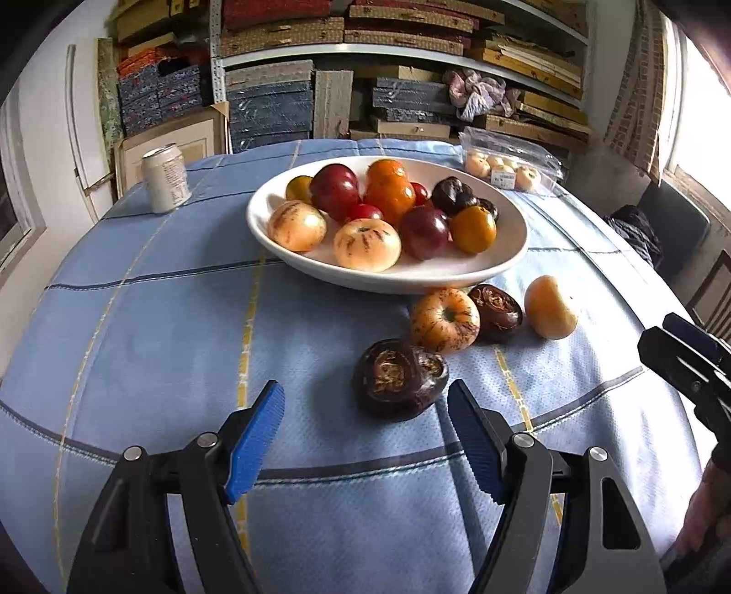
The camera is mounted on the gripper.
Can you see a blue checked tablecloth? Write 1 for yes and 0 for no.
1
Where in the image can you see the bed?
I'd need a view that shows the bed, and this one doesn't.
